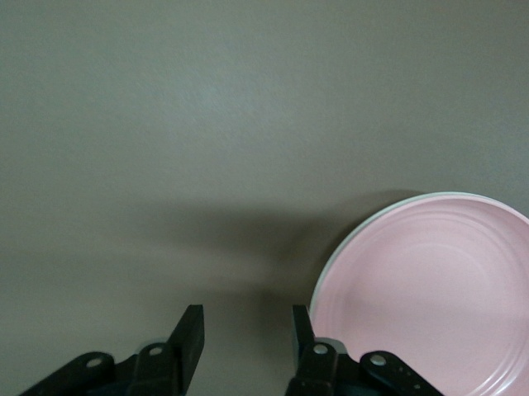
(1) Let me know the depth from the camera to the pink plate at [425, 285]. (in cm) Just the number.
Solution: 24.8
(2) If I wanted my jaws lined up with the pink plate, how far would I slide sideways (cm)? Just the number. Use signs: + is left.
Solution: -13.3
